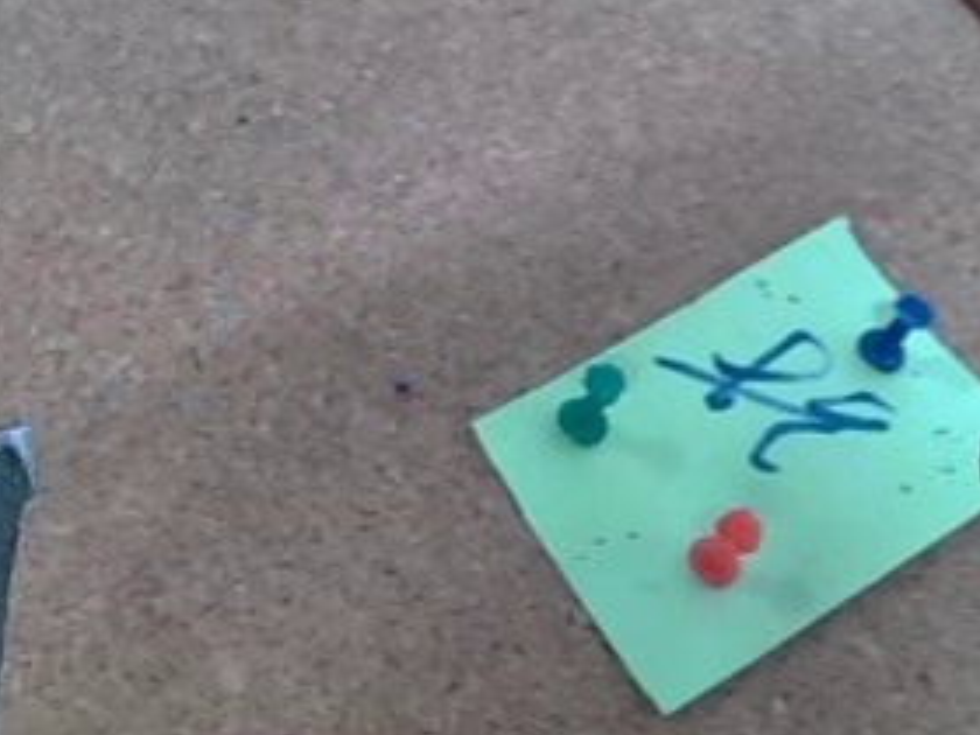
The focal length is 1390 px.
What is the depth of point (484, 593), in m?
0.193
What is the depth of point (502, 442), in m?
0.204
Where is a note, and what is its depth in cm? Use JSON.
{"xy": [747, 449], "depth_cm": 20.5}
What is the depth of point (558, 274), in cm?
22.0
